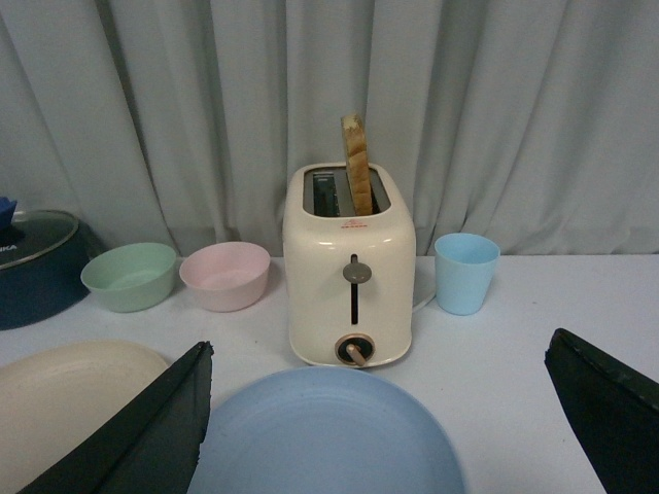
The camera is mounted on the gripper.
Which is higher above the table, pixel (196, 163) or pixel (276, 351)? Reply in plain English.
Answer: Of pixel (196, 163) and pixel (276, 351), pixel (196, 163) is higher.
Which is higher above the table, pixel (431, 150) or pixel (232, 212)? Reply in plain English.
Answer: The one that's higher is pixel (431, 150).
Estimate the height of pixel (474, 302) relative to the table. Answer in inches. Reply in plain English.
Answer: Measured up from the table, pixel (474, 302) is at 0.8 inches.
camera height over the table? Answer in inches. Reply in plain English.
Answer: The lens's height over the table is 13.1 inches.
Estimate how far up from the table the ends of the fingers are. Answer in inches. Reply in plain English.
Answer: The tool tip's height over the table is 10.3 inches.
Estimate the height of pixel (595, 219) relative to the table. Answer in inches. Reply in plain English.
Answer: Measured up from the table, pixel (595, 219) is at 2.7 inches.
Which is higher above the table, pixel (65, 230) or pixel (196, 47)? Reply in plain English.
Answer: Of pixel (65, 230) and pixel (196, 47), pixel (196, 47) is higher.
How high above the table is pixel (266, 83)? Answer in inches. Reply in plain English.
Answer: Pixel (266, 83) is 10.2 inches above the table.
